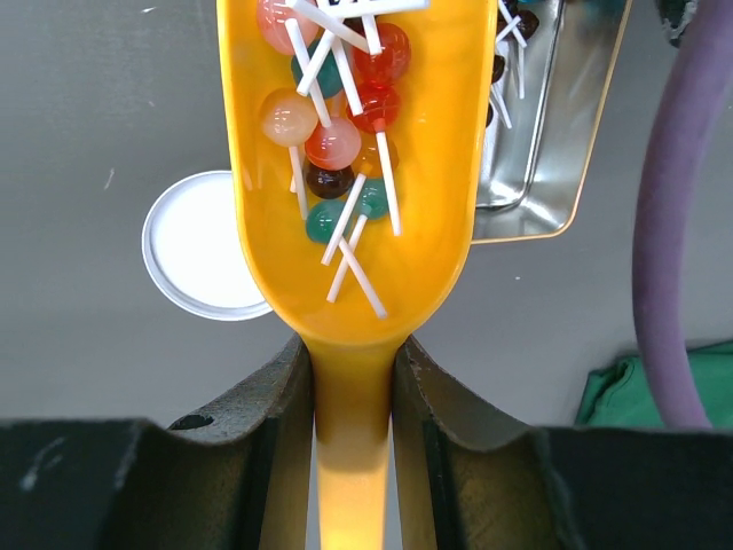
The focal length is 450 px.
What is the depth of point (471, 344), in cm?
31.7
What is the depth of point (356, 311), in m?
0.123
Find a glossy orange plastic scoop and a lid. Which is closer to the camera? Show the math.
Glossy orange plastic scoop: at (414, 268), depth ≈ 12.7 cm
Lid: at (191, 251), depth ≈ 24.0 cm
Depths: 12.7 < 24.0
Closer: glossy orange plastic scoop
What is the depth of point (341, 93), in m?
0.113
